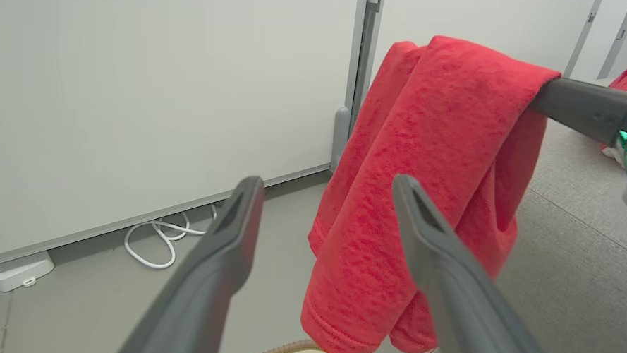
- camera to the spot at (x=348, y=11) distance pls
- ~73.2 cm.
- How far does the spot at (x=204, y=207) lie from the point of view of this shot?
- ~89.2 cm.
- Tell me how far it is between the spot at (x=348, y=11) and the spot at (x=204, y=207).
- ~58.3 cm.
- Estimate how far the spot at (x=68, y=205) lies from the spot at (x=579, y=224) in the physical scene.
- ~80.9 cm.
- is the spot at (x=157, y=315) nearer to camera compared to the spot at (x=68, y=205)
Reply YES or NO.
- YES.
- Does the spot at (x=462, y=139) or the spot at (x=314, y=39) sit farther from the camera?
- The spot at (x=314, y=39).
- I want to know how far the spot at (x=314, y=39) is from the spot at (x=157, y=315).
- ~73.4 cm.
